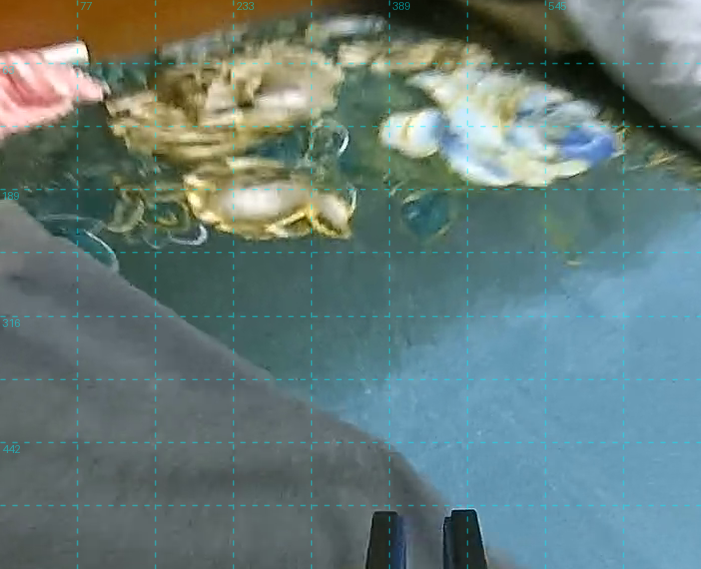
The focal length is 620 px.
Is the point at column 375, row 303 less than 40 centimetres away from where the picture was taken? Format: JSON {"estimate": true}
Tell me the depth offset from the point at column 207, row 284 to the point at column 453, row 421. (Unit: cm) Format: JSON {"estimate_cm": -7.2}
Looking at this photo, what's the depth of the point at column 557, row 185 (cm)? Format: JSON {"estimate_cm": 41.0}
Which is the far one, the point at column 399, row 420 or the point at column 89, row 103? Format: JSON {"estimate": "point at column 89, row 103"}
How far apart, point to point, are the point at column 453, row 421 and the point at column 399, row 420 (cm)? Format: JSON {"estimate_cm": 2.3}
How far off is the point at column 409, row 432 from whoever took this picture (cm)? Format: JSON {"estimate_cm": 25.3}
